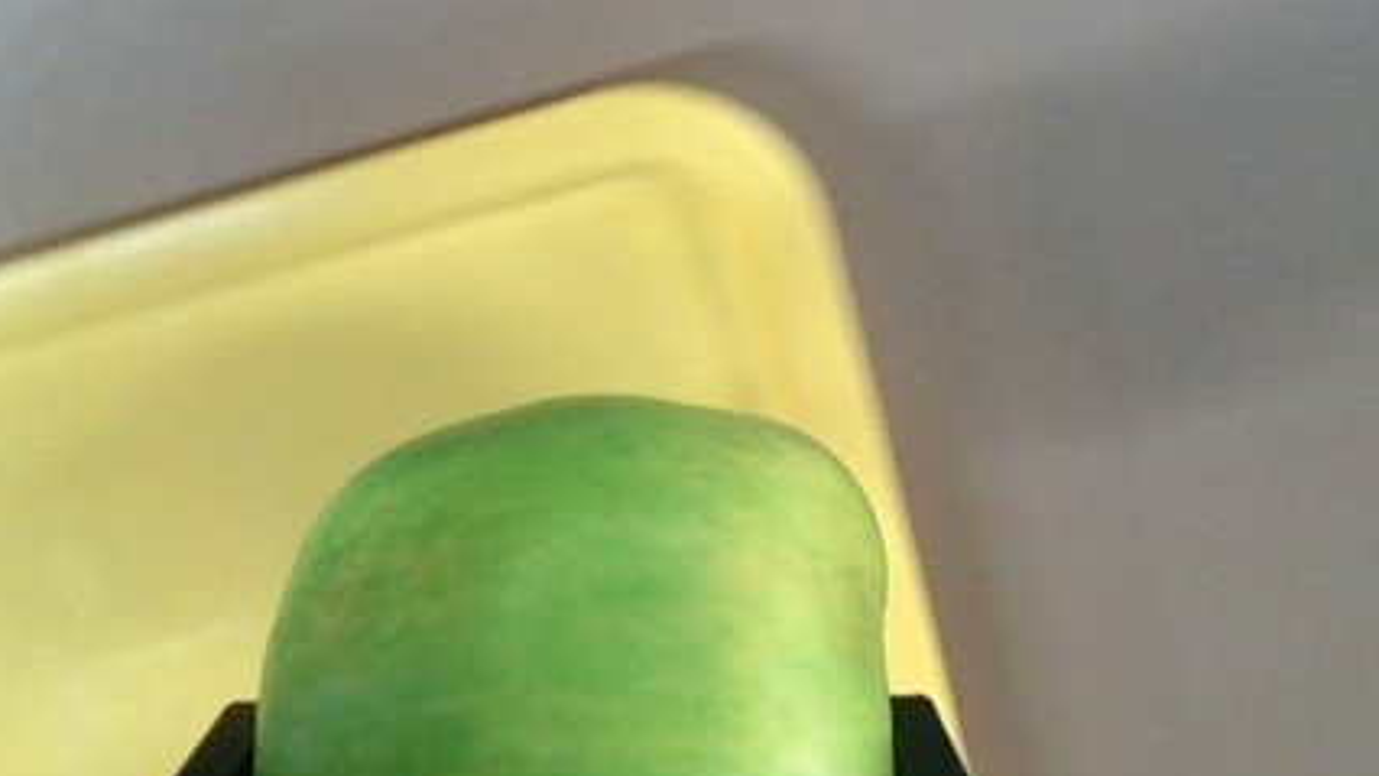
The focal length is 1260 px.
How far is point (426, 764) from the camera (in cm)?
11.8
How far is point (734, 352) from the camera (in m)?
0.275
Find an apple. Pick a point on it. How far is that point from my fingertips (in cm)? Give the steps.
Where the fingertips would meet: at (580, 741), depth ≈ 16.4 cm
Apple: at (572, 758), depth ≈ 11.5 cm
Ahead = object depth - fingertip depth = 11.5 - 16.4 = -4.9 cm
Right of the fingertips ≈ 0.2 cm
Down from the fingertips ≈ -1.6 cm
Total distance = sqrt(ahead^2 + right^2 + down^2) = sqrt((-4.9)^2 + 0.2^2 + (-1.6)^2) = 5.2 cm
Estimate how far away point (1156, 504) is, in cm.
30.0
